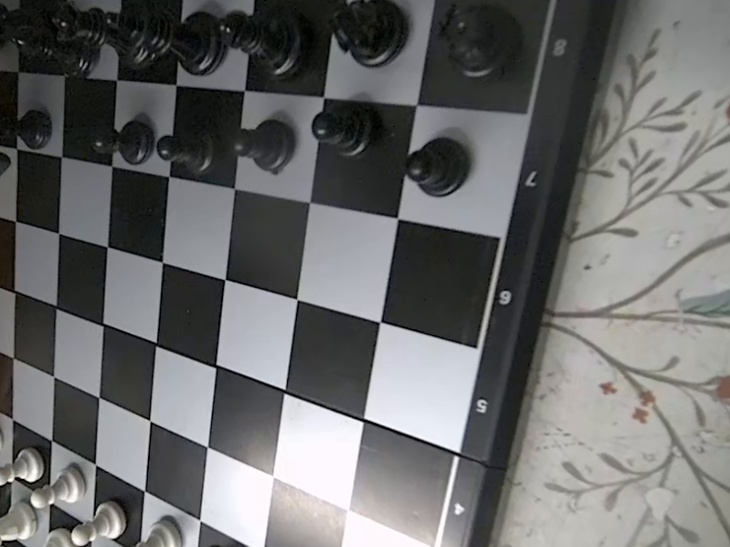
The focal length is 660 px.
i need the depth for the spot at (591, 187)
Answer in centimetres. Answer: Depth: 21.0 centimetres.
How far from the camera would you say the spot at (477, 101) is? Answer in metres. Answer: 0.204 metres from the camera.
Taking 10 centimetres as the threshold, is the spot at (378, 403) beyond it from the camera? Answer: yes
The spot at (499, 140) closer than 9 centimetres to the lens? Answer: no
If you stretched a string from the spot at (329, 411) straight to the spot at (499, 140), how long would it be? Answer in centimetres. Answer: I get 9.8 centimetres.
